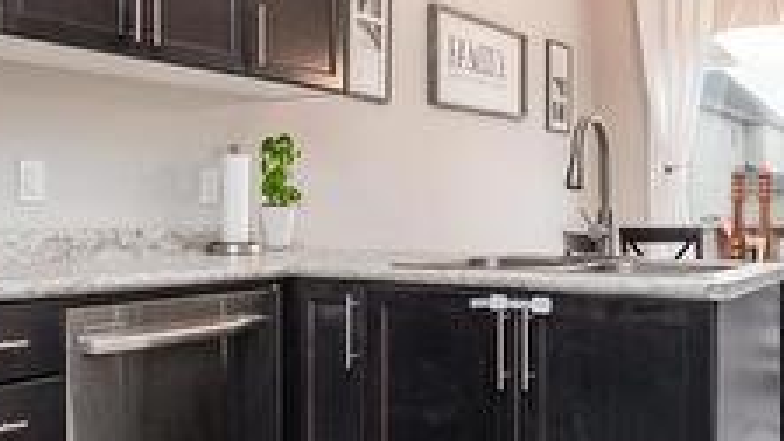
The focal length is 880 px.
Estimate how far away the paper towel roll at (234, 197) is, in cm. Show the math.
Edge pixels: (238, 148), (235, 245)
Actual span ≈ 30.3 cm
Span in pixels = √((238 - 235)² + (245 - 148)²) = 97 px
Depth = focal length × actual span / span in pixels = 880 × 30.3 / 97 = 274.9 cm
